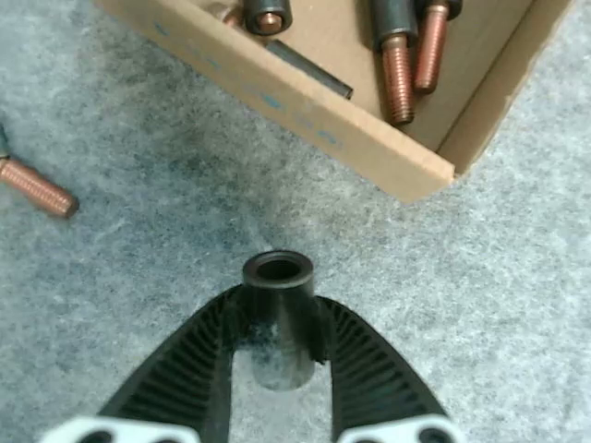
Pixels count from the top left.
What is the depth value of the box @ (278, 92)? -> 128 millimeters
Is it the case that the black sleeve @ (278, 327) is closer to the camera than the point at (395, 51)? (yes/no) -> Yes
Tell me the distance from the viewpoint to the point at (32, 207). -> 164 millimeters
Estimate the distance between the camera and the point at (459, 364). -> 159 millimeters
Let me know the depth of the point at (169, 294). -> 162 millimeters
